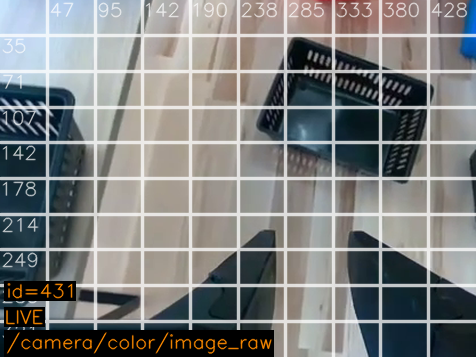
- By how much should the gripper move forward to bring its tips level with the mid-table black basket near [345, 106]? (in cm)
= 33.6
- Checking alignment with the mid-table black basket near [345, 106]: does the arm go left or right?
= right
